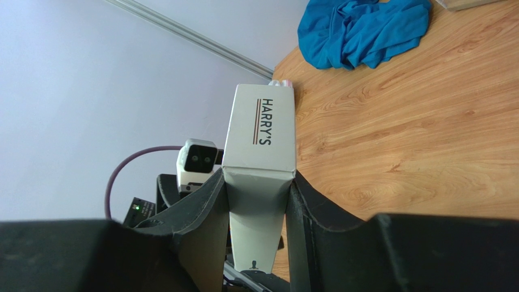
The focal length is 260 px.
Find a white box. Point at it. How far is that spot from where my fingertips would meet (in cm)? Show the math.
Where the fingertips would meet: at (255, 175), depth ≈ 14.9 cm
White box: at (258, 164), depth ≈ 11.6 cm
Forward = object depth - fingertip depth = 11.6 - 14.9 = -3.3 cm
Right of the fingertips ≈ 0.2 cm
Down from the fingertips ≈ -0.8 cm
Straight-line distance = √(forward² + right² + down²) = √((-3.3)² + 0.2² + (-0.8)²) = 3.4 cm
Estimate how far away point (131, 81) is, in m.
0.878
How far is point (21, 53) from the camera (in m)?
0.775
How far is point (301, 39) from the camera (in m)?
0.689
